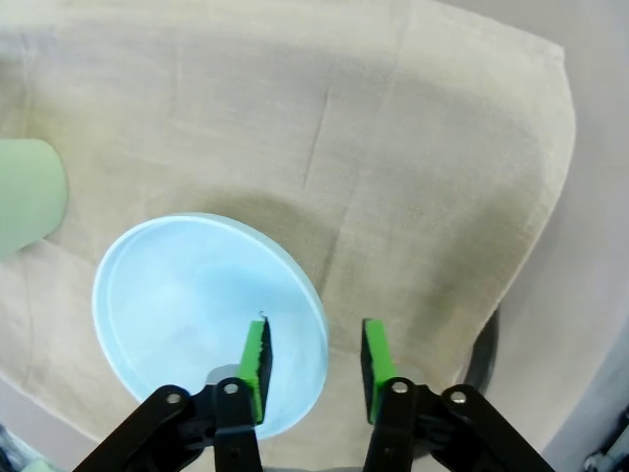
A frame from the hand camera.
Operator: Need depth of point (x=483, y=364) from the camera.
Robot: Estimated at 16.6 centimeters.
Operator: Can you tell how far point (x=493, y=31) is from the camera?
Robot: Roughly 15.3 centimeters.
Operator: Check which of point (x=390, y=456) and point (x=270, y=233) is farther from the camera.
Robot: Point (x=270, y=233).
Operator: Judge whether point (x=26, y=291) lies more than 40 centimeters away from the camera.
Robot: No.
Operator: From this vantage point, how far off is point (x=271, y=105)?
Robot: Roughly 17.0 centimeters.
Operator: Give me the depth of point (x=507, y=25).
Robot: Roughly 15.1 centimeters.
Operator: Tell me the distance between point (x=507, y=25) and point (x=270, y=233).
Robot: Somewhere around 16.1 centimeters.
